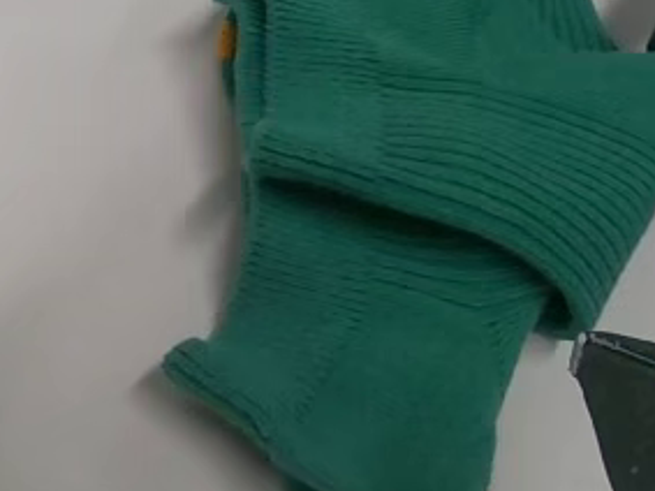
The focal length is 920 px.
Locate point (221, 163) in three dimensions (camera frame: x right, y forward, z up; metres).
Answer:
(-0.023, 0.197, 0.018)

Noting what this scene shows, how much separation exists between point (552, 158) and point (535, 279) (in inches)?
0.96

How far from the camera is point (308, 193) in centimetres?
17.2

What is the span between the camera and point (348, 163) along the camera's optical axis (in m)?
0.167

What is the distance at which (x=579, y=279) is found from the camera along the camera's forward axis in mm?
176

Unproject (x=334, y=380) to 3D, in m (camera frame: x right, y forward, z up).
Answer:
(0.001, 0.157, -0.023)

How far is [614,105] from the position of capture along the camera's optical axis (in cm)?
20.0

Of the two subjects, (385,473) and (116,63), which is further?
(116,63)

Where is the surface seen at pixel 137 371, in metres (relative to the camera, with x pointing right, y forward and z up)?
(-0.034, 0.161, -0.023)

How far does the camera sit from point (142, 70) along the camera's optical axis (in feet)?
0.665

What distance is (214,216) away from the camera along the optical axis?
0.189 metres

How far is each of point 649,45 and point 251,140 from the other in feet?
0.427

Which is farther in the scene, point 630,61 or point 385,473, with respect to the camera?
point 630,61

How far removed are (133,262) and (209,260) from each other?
1.6cm

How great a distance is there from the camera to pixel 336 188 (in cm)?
16.7

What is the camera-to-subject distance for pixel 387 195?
0.547ft

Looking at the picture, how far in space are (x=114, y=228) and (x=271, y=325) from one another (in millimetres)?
39

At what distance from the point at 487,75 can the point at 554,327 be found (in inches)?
2.11

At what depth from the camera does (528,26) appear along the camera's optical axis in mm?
217

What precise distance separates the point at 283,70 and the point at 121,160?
0.125 ft
